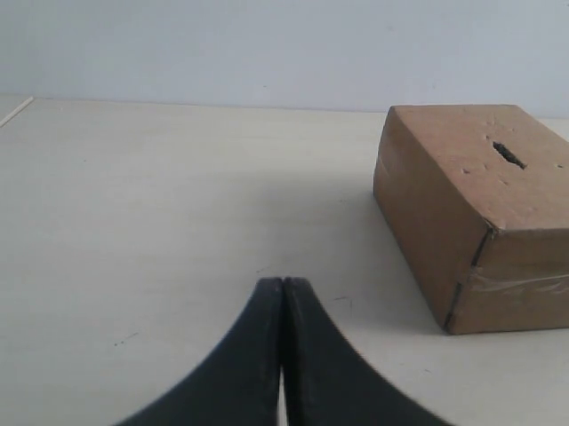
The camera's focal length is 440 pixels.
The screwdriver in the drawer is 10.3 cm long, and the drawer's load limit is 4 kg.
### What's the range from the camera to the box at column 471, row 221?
287mm.

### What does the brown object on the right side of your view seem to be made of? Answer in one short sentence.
It seems to be made of cardboard.

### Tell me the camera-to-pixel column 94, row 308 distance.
336mm.

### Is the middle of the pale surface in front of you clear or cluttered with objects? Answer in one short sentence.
The middle of the surface is clear of objects.

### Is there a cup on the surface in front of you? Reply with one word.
No

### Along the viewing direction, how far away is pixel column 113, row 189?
470mm.

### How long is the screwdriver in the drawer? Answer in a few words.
10.3 cm

